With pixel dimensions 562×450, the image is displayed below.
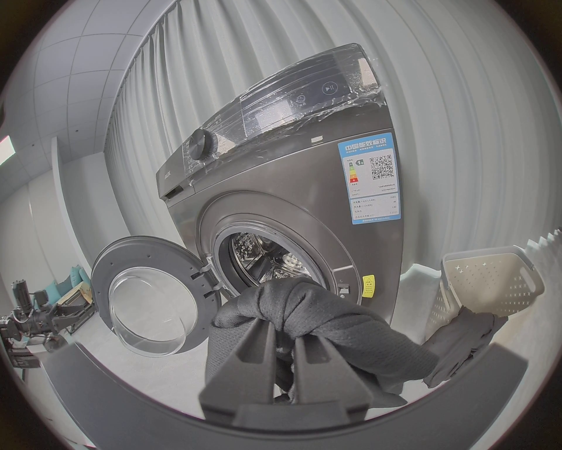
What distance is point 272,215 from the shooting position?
26.6 cm

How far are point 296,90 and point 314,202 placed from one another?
153mm

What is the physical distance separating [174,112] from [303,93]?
1255 millimetres

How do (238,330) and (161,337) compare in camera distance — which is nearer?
(238,330)

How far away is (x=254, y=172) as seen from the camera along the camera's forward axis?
232 mm

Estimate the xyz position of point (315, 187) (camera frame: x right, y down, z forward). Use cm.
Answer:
(4.7, -5.0, 20.4)

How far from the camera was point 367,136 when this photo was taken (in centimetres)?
14.9

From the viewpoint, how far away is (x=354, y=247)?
0.216 metres

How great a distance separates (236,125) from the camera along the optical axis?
20.7 centimetres

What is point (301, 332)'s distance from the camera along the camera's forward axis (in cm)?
6.6

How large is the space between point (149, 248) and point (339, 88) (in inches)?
20.78

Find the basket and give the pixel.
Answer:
[492,276]

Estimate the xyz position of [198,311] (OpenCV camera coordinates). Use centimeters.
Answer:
(-27.4, 28.7, 41.9)

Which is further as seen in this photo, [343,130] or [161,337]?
[161,337]

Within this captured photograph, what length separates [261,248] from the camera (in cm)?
75.2

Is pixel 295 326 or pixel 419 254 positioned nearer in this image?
pixel 295 326

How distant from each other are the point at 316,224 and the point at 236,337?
188 mm

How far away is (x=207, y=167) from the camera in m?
0.264
